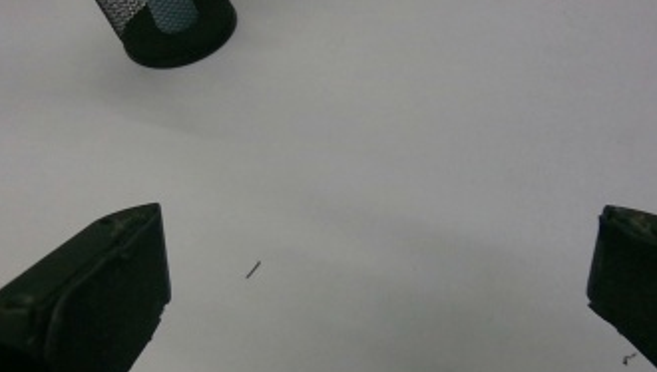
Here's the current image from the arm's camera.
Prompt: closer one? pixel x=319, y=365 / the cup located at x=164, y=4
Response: Pixel x=319, y=365.

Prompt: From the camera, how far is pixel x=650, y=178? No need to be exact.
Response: 21 centimeters.

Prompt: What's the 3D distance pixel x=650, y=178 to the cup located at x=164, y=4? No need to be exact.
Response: 28 centimeters.

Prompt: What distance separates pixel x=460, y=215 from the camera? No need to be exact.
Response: 21 centimeters.

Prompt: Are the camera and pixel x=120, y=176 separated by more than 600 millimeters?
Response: No.

